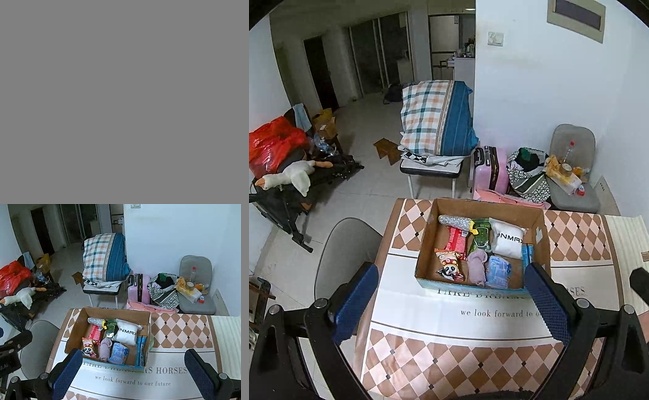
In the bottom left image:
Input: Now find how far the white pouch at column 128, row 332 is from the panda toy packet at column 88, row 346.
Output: 183 mm
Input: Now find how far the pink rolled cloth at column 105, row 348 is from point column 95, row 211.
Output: 4066 mm
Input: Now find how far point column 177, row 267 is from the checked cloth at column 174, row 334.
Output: 876 mm
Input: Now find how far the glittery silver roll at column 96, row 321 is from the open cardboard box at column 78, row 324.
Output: 88 mm
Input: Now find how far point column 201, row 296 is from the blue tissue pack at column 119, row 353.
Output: 983 mm
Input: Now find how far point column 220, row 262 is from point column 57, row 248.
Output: 4627 mm
